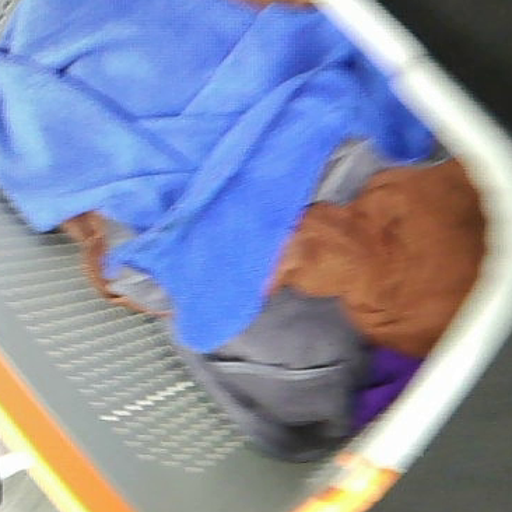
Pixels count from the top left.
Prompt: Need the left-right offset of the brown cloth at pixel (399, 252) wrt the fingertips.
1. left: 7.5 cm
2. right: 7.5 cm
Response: 2. right: 7.5 cm

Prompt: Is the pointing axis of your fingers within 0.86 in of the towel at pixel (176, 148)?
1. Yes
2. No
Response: 2. No

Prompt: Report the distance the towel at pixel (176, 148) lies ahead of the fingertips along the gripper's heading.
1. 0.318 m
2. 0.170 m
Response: 1. 0.318 m

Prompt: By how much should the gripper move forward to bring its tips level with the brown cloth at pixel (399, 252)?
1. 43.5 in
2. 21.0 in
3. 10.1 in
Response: 3. 10.1 in

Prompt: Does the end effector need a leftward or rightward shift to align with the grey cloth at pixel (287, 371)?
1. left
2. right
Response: 2. right

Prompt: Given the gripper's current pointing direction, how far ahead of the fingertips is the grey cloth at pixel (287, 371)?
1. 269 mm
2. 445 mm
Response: 1. 269 mm

